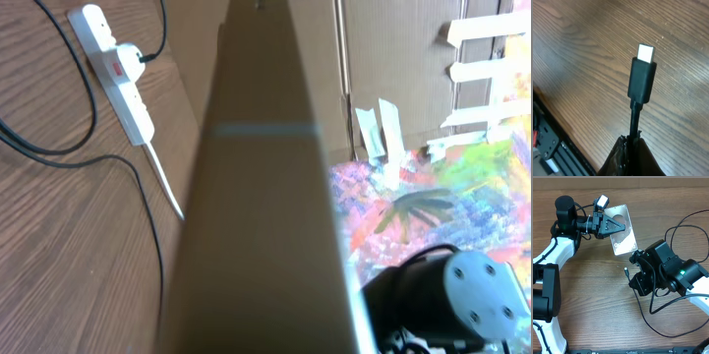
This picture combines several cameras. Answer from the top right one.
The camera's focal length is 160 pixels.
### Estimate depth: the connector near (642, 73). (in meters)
The camera is 0.082m from the connector near (642, 73).

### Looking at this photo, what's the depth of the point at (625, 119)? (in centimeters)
About 29.0cm.

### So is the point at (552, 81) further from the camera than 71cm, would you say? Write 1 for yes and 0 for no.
0

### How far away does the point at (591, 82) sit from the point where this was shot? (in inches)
Around 13.1in.

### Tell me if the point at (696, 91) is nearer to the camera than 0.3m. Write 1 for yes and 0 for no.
1

